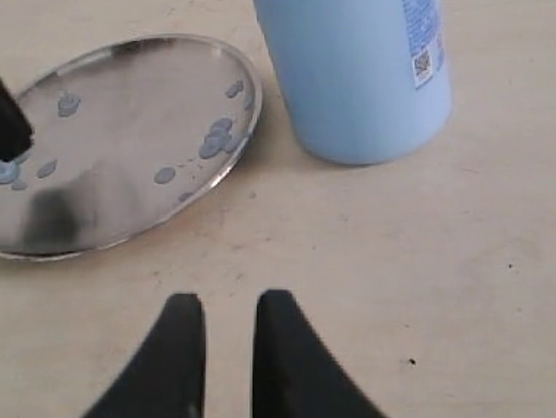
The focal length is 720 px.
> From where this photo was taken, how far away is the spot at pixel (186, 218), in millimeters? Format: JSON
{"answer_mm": 395}
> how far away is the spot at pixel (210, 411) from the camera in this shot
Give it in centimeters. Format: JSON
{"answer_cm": 30.9}
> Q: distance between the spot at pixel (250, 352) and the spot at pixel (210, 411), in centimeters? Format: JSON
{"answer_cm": 3.0}
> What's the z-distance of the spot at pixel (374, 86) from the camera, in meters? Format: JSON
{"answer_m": 0.348}
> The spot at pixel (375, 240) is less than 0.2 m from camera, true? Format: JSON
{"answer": false}
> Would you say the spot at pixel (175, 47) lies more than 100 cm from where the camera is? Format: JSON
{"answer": false}
